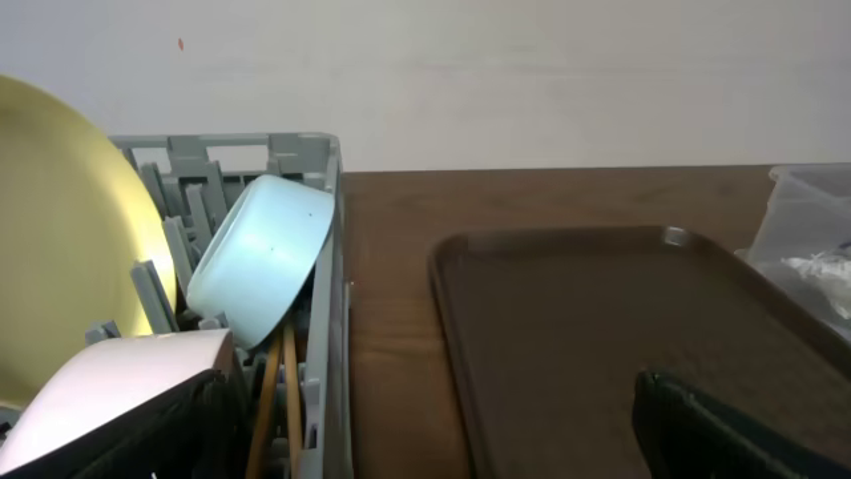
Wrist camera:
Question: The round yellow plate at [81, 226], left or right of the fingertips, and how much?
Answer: To be in line with the round yellow plate at [81, 226], the fingertips should slide 22.7 centimeters to the left.

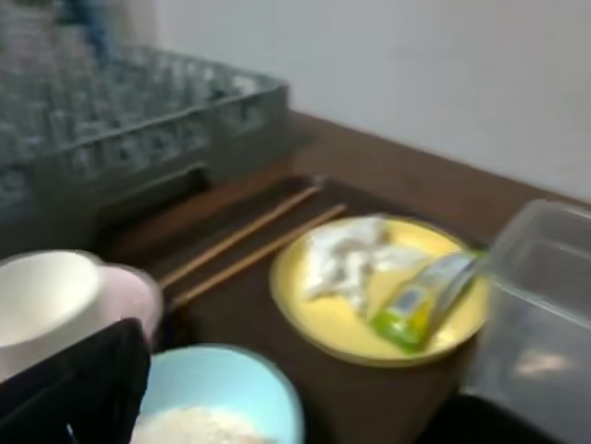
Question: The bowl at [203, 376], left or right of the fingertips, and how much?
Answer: To be in line with the bowl at [203, 376], the fingertips should slide 9.9 centimeters to the left.

